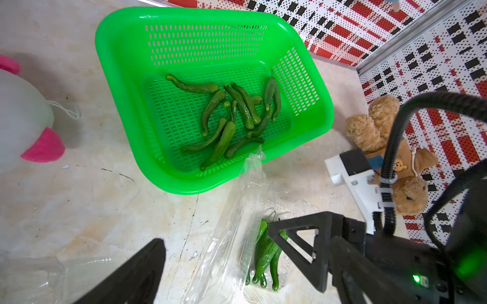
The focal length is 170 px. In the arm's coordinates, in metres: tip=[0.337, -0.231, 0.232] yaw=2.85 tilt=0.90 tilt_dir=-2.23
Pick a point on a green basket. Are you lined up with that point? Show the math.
Green basket: at (220, 46)
Where the gripper would land if it went straight down: (192, 228)
Error right in the picture ≈ 0.019 m
Error up in the picture ≈ 0.331 m
Picture right, in the arm's axes = (cos(yaw), sin(yaw)) = (cos(2.85), sin(2.85)) = (-0.958, 0.287)
Picture up, in the arm's axes = (-sin(yaw), cos(yaw)) = (-0.287, -0.958)
Move = error right × picture right + error up × picture up = 0.019 × (-0.958, 0.287) + 0.331 × (-0.287, -0.958) = (-0.113, -0.312) m
New position = tip + move = (0.337, -0.231) + (-0.113, -0.312) = (0.224, -0.543) m
Distance to move = √((-0.113)² + (-0.312)²) = 0.332 m
Lined up (within 0.02 m)? 0.332 ≥ 0.02, so no
